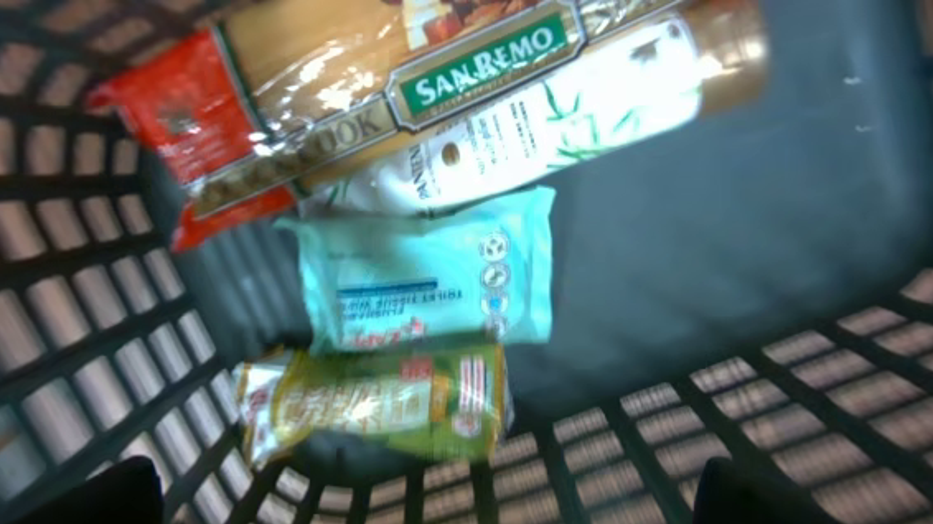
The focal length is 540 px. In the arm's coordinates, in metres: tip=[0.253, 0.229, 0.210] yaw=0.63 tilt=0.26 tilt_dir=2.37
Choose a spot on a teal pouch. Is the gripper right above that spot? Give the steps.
Teal pouch: at (409, 279)
Spot straight below the gripper: (431, 301)
Offset right in the picture ≈ -0.010 m
Offset up in the picture ≈ 0.011 m
Picture right, in the arm's axes = (cos(yaw), sin(yaw)) = (cos(0.63), sin(0.63)) = (0.808, 0.589)
Picture up, in the arm's axes = (-sin(yaw), cos(yaw)) = (-0.589, 0.808)
Move = offset right × picture right + offset up × picture up = -0.010 × (0.808, 0.589) + 0.011 × (-0.589, 0.808) = (-0.015, 0.003) m
Goal = tip + move = (0.253, 0.229) + (-0.015, 0.003) = (0.238, 0.232) m
Distance to move = √((-0.015)² + 0.003²) = 0.015 m
Lined up (within 0.02 m)? 0.015 < 0.02, so yes
